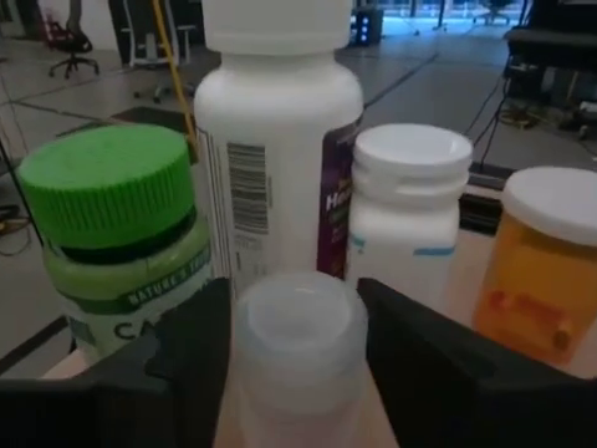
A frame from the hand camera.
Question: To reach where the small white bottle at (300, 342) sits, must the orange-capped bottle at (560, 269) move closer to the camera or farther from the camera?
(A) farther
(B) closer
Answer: (B) closer

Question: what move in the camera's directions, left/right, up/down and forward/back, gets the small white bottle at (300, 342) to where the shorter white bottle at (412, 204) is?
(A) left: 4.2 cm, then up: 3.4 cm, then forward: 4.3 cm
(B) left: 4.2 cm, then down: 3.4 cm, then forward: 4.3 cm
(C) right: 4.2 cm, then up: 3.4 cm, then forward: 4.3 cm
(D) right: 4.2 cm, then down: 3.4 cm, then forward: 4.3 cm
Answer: (C) right: 4.2 cm, then up: 3.4 cm, then forward: 4.3 cm

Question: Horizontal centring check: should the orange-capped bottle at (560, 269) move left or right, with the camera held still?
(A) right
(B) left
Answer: (B) left

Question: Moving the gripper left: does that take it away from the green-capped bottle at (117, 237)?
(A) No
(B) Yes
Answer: (A) No

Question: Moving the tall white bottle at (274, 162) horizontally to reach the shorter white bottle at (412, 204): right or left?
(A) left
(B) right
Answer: (B) right

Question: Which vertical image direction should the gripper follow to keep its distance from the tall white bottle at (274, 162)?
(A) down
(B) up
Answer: (A) down

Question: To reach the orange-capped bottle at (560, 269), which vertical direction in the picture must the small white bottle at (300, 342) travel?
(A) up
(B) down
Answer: (A) up

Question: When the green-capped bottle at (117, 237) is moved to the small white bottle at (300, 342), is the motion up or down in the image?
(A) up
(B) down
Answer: (B) down

